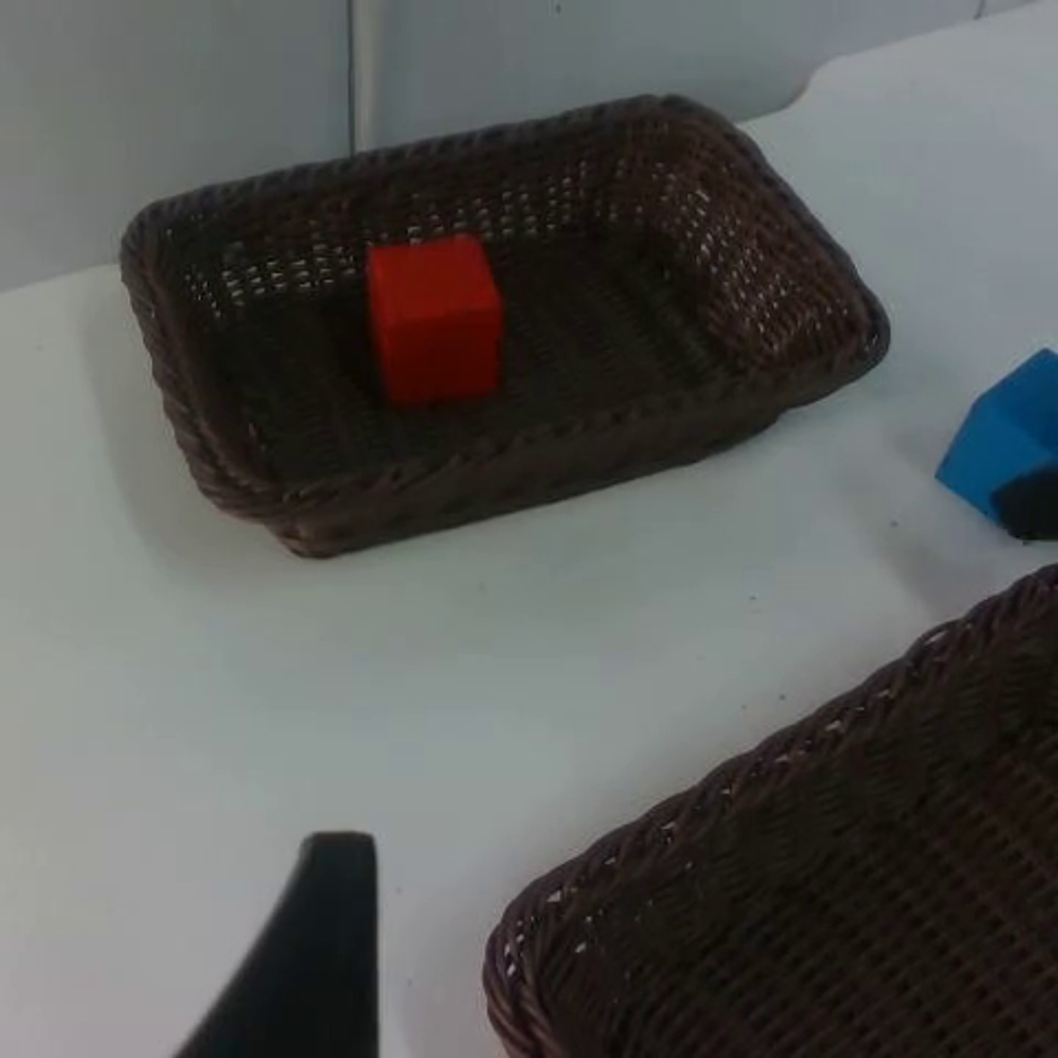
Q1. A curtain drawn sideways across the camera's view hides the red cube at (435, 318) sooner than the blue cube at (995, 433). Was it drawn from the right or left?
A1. left

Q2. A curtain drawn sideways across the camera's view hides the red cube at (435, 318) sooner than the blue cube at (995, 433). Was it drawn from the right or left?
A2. left

